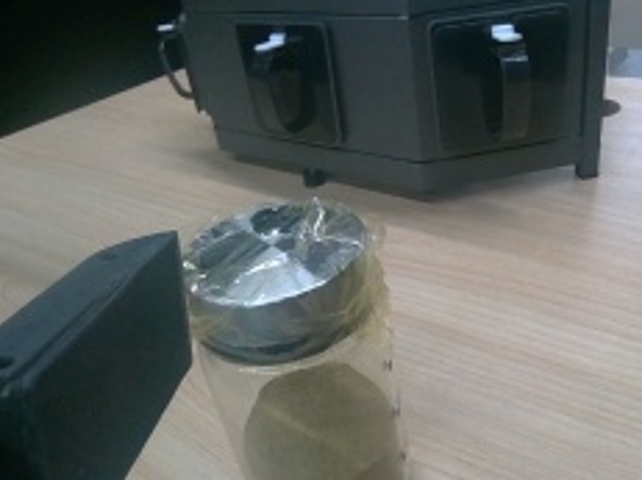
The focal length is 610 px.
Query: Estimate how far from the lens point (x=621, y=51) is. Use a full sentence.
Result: Measured from the camera, point (x=621, y=51) is 1496 millimetres away.
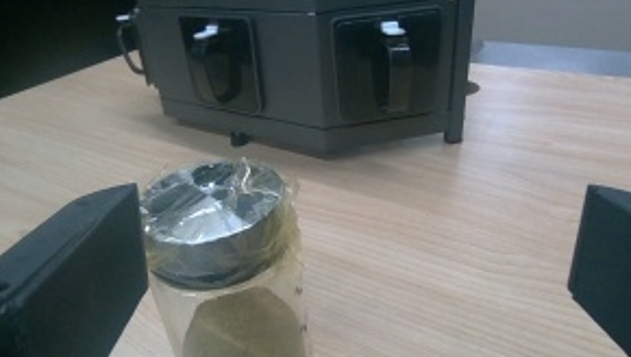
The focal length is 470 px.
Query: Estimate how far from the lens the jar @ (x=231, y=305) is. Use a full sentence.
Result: Measured from the camera, the jar @ (x=231, y=305) is 157 millimetres away.
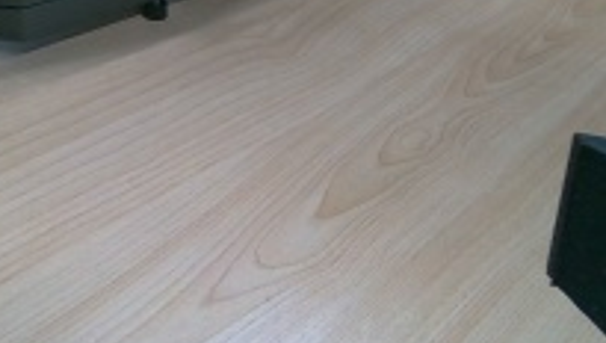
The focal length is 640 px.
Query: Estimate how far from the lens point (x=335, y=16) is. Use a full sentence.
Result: Measured from the camera, point (x=335, y=16) is 455 millimetres away.
